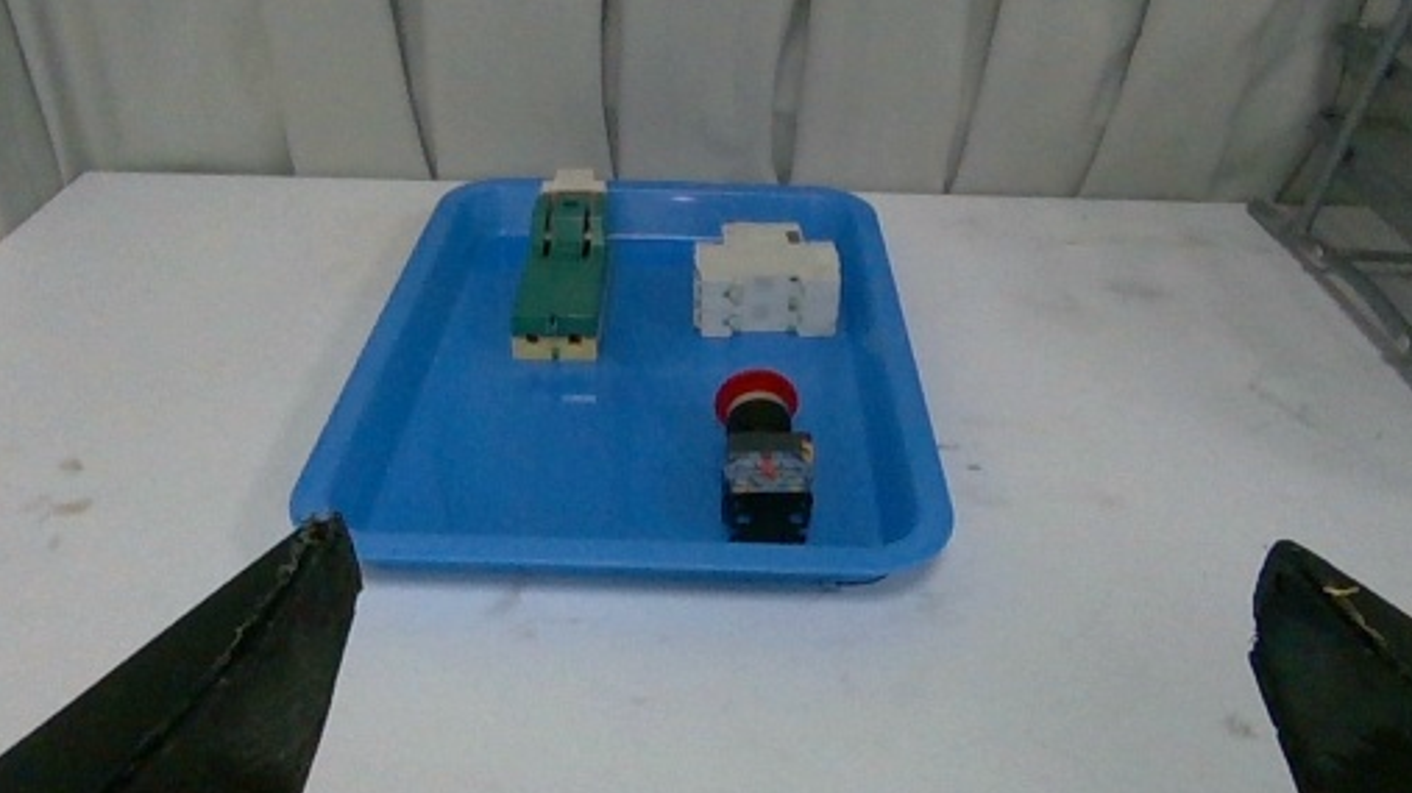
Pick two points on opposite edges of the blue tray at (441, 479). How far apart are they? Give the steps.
Actual size ~ 26.2 cm
Edge pixels: (353, 367), (921, 386)
Size in pixels = sqrt((921 - 353)**2 + (386 - 367)**2) = 568 px
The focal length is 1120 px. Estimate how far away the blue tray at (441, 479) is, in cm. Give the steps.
Distance from the camera = focal length * actual size / size in pixels = 1120 * 26.2 / 568 = 51.7 cm
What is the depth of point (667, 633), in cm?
43.0
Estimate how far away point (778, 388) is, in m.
0.502
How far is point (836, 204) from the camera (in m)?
0.672
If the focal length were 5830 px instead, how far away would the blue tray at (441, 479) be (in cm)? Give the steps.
Distance from the camera = focal length * actual size / size in pixels = 5830 * 26.2 / 568 = 268.9 cm
